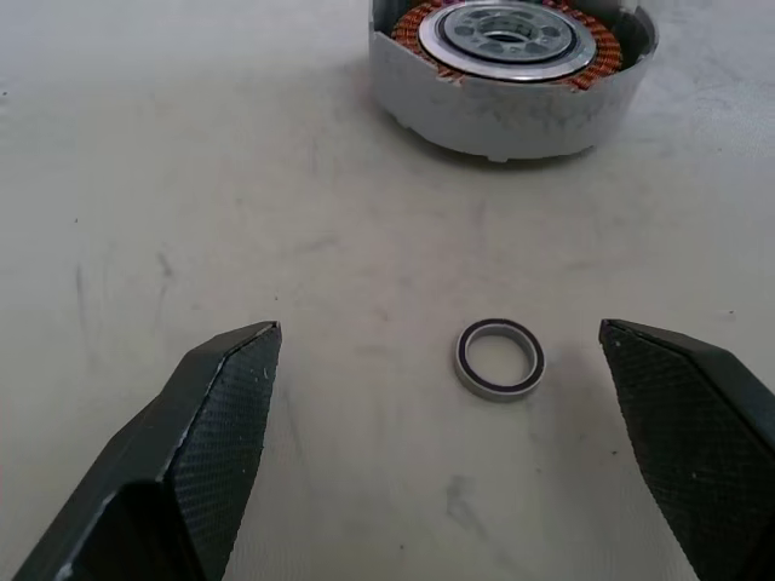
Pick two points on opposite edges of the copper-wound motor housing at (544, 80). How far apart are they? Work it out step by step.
Actual size: about 8.7 cm
Endpoints: (373, 80), (639, 80)
Apparent size = 639 - 373 = 266 px
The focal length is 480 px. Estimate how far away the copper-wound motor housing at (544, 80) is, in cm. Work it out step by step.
Distance from the camera = focal length * actual size / apparent size = 480 * 8.7 / 266 = 15.7 cm
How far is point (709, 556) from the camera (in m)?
0.067
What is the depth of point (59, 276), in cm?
12.6
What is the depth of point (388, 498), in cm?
9.4
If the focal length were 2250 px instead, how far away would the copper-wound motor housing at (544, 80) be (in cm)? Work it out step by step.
Distance from the camera = focal length * actual size / apparent size = 2250 * 8.7 / 266 = 73.6 cm
